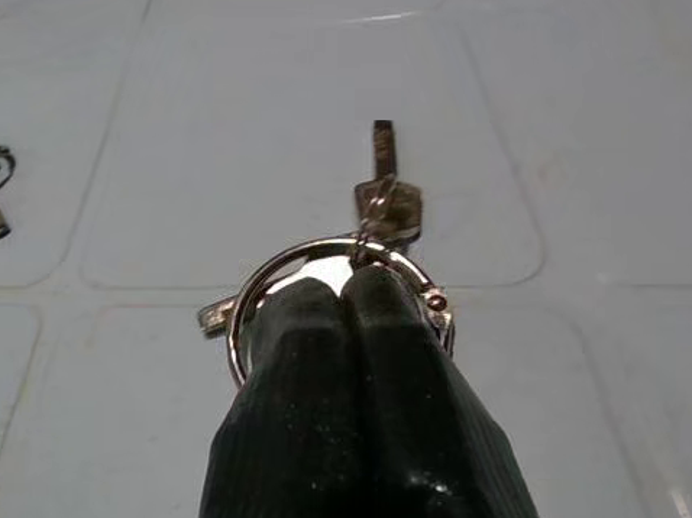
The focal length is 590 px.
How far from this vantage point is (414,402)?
0.064 m

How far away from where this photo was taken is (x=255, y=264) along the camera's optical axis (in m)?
0.128

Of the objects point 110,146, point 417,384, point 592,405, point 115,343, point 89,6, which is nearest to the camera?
point 417,384

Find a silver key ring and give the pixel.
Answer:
(403, 269)

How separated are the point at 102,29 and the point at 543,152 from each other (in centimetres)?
17.6

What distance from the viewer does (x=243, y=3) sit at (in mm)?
221

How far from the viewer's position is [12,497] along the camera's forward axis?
9.9 centimetres

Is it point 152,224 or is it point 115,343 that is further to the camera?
point 152,224

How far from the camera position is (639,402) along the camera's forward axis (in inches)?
3.84

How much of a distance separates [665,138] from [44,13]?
0.240 m

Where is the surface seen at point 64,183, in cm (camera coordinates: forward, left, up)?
(15.9, 7.8, 2.1)

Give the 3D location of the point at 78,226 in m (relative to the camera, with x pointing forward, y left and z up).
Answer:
(0.146, 0.068, 0.008)

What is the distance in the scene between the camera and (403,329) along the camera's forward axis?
0.078m

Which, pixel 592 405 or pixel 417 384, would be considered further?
pixel 592 405

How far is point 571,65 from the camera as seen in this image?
16.5 cm

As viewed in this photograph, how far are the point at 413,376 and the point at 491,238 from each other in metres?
0.064

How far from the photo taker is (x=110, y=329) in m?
0.122

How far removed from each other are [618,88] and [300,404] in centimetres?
13.2
